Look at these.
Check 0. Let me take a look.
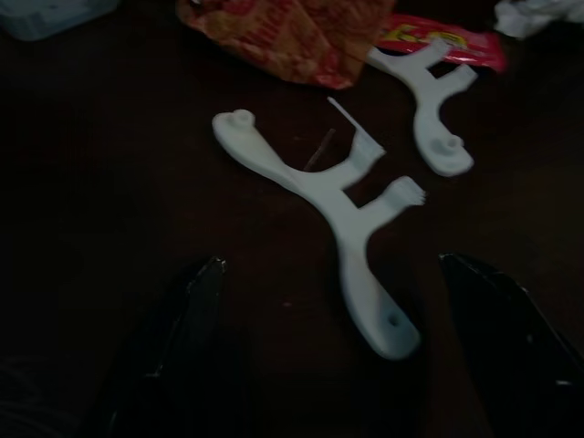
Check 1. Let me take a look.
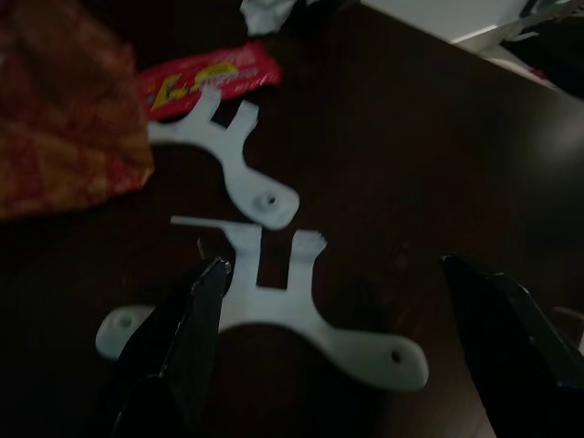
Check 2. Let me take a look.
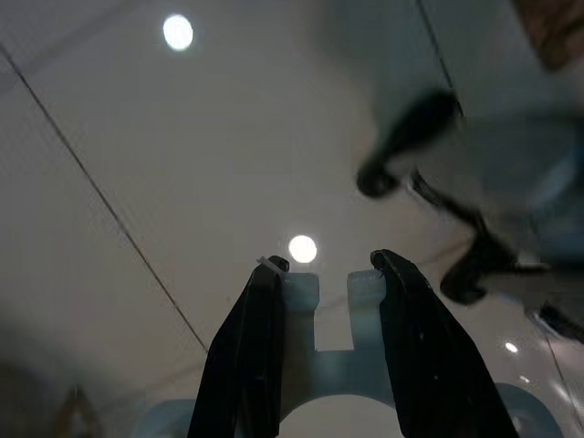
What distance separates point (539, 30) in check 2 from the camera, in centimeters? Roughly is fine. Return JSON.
{"result_cm": 56}

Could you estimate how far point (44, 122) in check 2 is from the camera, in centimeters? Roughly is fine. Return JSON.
{"result_cm": 61}

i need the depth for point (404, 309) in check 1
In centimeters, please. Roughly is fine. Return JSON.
{"result_cm": 15}

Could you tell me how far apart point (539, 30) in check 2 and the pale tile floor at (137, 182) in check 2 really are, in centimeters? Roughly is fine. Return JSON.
{"result_cm": 68}

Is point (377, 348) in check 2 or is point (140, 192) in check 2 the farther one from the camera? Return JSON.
{"result": "point (140, 192) in check 2"}

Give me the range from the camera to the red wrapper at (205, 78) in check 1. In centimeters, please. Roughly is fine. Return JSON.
{"result_cm": 20}

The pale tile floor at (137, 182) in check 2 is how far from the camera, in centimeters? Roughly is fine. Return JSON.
{"result_cm": 64}

